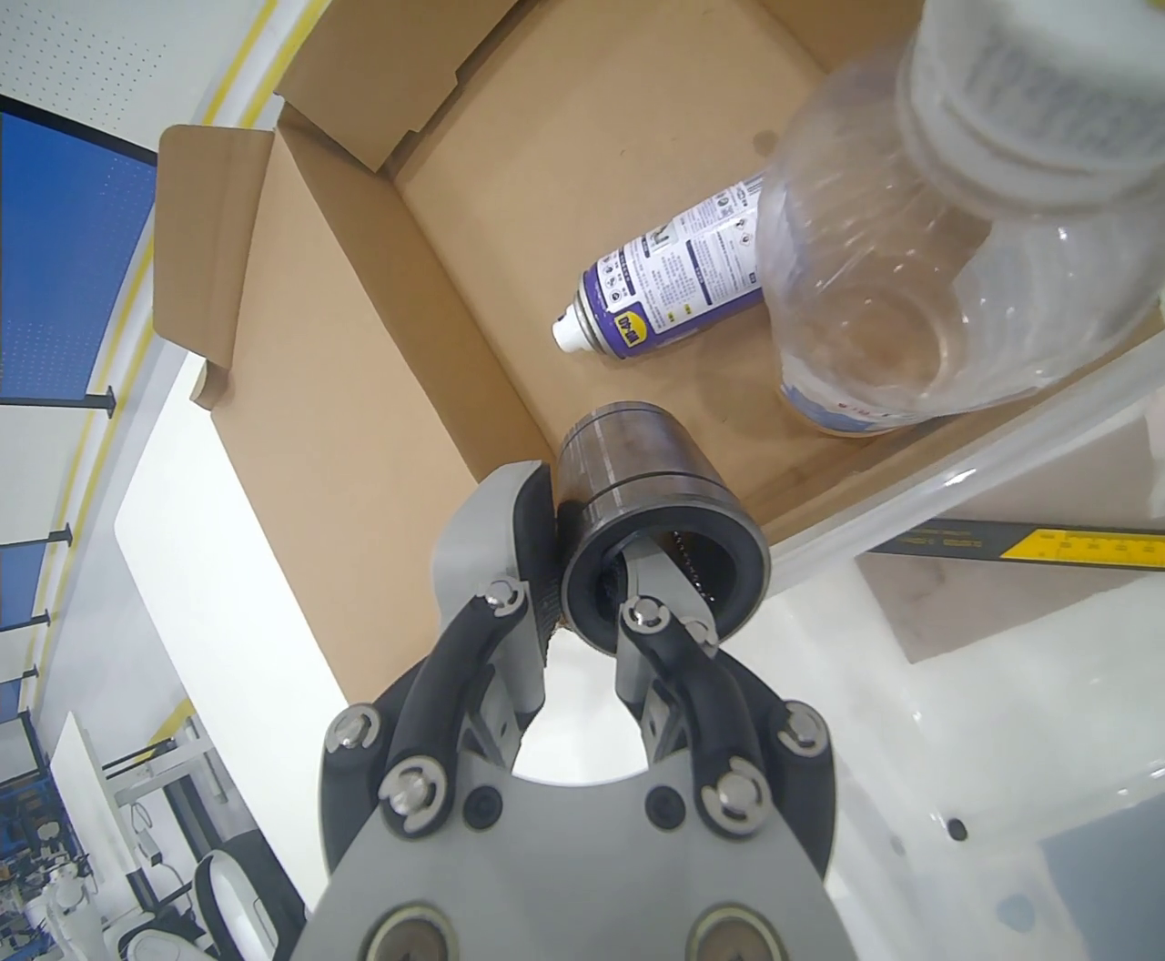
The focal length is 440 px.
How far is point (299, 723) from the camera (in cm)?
40.0
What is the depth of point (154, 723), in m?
2.58
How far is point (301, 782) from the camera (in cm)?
41.5
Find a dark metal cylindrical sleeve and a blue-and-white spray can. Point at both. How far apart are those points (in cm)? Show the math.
Dark metal cylindrical sleeve: at (651, 509), depth: about 9.7 cm
Blue-and-white spray can: at (666, 283), depth: about 17.0 cm
Gap across the image: about 8.9 cm
Depth gap = 17.0 - 9.7 = 7.3 cm
Total distance = sqrt(gap across the image^2 + depth gap^2) = sqrt(8.9^2 + 7.3^2) = 11.5 cm
